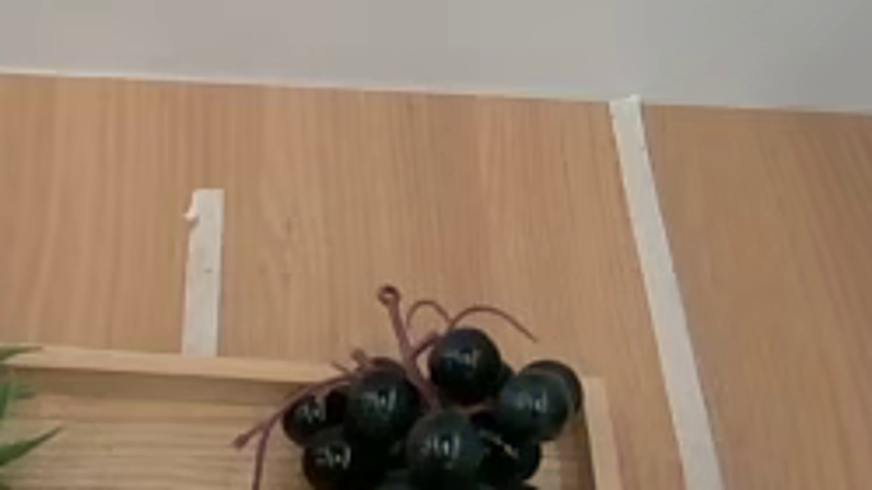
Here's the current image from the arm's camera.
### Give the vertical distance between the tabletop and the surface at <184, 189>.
0mm

